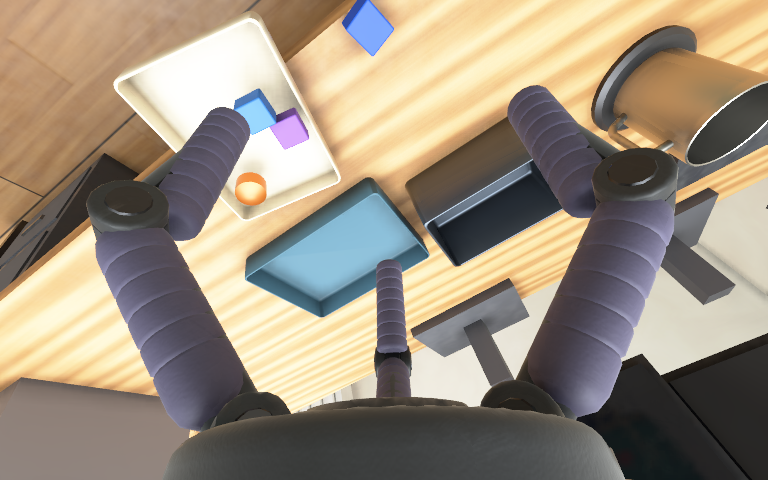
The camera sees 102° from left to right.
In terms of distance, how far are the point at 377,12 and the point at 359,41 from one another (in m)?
0.030

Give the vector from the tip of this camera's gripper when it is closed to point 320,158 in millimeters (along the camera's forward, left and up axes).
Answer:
(300, 86, 88)

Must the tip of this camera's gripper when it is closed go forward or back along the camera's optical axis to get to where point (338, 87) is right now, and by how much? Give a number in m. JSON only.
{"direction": "forward", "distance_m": 0.243}

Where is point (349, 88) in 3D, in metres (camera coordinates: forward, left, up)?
(0.375, 0.041, 0.182)

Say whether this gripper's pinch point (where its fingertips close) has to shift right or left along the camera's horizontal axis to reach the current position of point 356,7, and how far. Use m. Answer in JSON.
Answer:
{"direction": "left", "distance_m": 0.026}

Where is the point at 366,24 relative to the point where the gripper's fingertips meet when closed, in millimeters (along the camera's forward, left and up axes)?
(179, 16, 188)

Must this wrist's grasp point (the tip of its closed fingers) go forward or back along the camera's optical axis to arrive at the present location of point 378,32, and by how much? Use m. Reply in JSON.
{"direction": "forward", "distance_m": 0.187}

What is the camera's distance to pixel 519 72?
0.415m

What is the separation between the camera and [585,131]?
79 mm

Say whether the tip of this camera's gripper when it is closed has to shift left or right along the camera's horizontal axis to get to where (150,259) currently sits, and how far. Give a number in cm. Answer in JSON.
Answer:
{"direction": "left", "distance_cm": 4.6}

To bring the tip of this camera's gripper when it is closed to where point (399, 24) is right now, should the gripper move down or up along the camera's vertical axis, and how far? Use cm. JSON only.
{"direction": "up", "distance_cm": 21.1}

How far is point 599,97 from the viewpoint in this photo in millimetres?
465

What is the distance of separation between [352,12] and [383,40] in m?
0.039

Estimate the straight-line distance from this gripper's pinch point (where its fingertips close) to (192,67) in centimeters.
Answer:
31.3

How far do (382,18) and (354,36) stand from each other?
3.2 centimetres

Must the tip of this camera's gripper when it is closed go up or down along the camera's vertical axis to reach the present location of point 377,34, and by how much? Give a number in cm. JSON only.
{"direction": "up", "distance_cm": 18.4}

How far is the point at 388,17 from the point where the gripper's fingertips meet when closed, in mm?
297

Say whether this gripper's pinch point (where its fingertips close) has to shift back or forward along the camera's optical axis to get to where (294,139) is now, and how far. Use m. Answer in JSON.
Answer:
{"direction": "forward", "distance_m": 0.218}

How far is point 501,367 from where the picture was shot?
0.794 m

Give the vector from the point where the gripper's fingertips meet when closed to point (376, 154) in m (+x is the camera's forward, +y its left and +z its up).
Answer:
(0.321, 0.010, 0.099)
